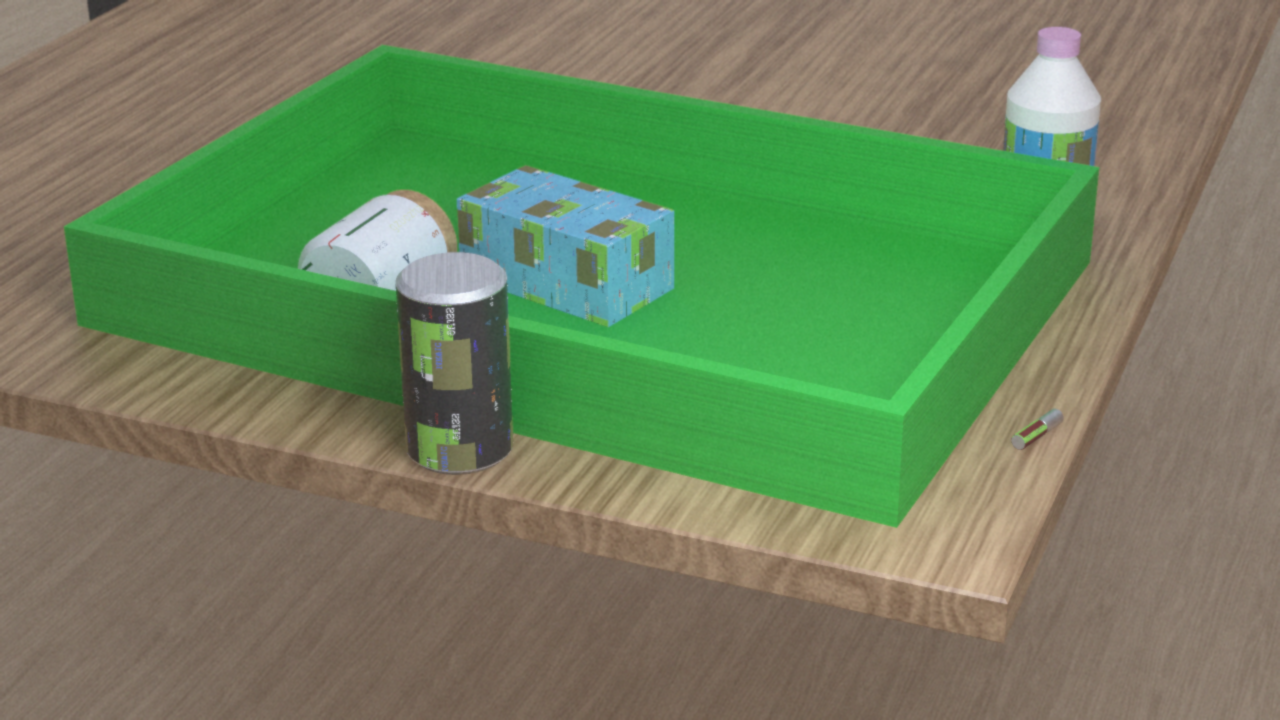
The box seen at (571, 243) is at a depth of 4.9 feet.
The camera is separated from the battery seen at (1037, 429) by 4.4 feet.
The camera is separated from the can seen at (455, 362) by 4.2 feet.
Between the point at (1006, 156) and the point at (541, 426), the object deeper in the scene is the point at (1006, 156).
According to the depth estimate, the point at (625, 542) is 4.2 feet from the camera.
